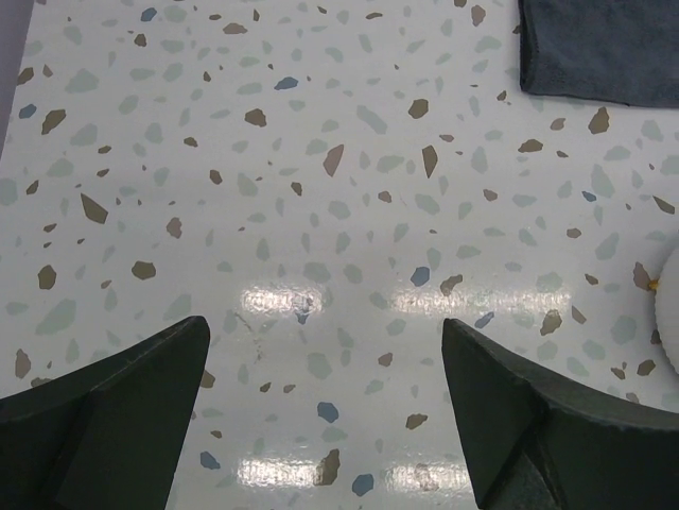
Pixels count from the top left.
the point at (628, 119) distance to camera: 12 inches
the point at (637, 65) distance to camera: 12 inches
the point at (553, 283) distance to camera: 12 inches
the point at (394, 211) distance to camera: 12 inches
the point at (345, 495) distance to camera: 11 inches
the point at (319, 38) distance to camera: 14 inches
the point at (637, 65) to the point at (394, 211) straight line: 9 inches
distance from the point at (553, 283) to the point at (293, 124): 9 inches
